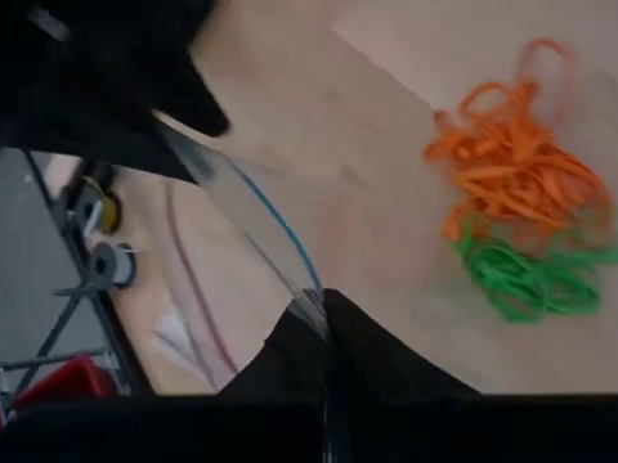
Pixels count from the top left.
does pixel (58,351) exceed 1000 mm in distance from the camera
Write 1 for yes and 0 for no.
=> 1
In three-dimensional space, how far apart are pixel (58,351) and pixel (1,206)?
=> 1201 mm
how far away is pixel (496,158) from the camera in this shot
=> 319 mm
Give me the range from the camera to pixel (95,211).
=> 588 mm
